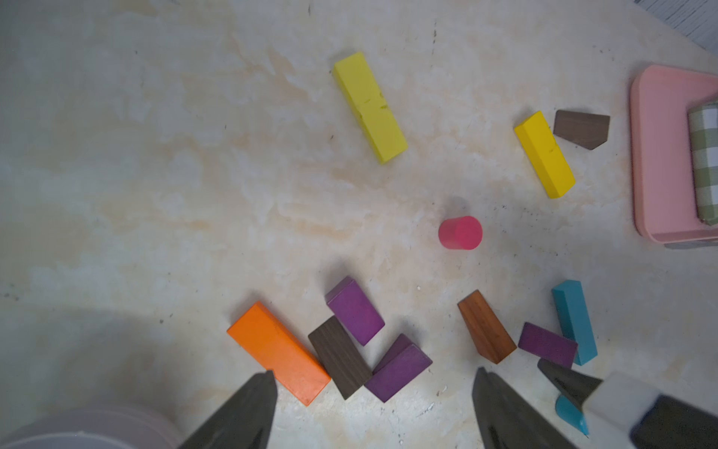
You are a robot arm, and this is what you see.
Answer left or right: which side of the yellow bar located at [352, 72] is the hand on in the photo?
=> right
In terms of the image's left and right, which way does the pink cylinder located at [460, 231] go to reach the yellow bar located at [352, 72]?
=> left
What displacement of the yellow bar located at [352, 72], in camera-frame left/right, up/down and forward/back, would make it coincide with the orange bar located at [258, 331]?
=> left 7.5cm, down 20.8cm and back 2.2cm
If someone slid the yellow bar located at [352, 72] over to the pink cylinder located at [460, 231], would it travel up or down in the frame?
=> down
